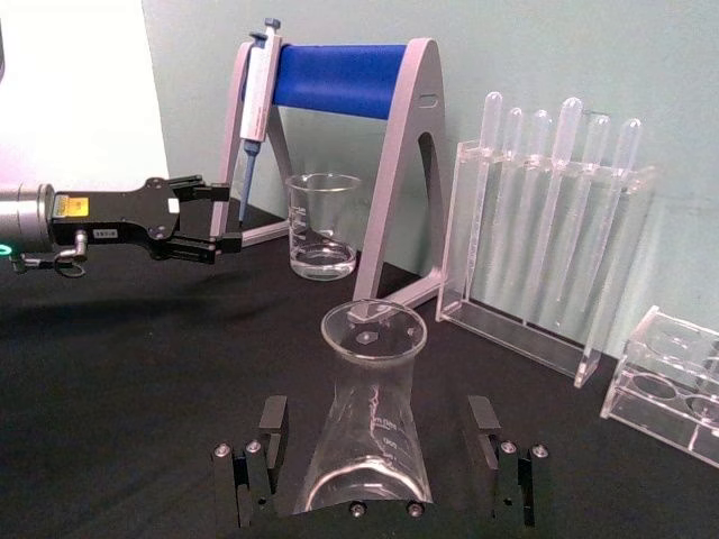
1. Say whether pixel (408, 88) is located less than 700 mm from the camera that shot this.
yes
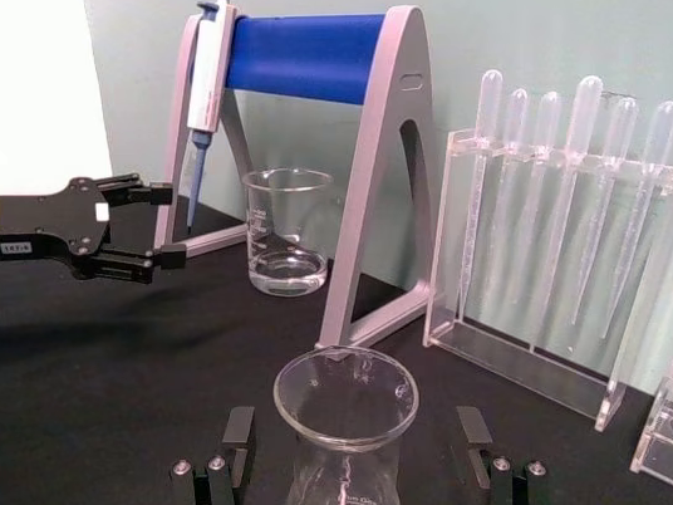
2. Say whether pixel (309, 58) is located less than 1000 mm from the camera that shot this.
yes
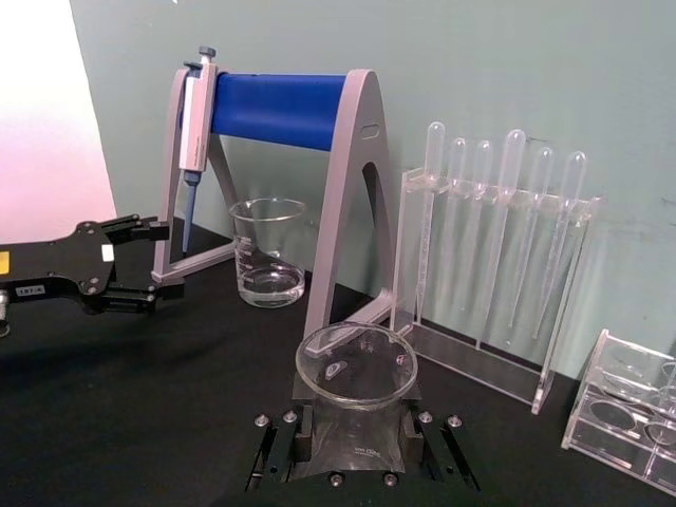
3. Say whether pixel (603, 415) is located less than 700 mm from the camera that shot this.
yes
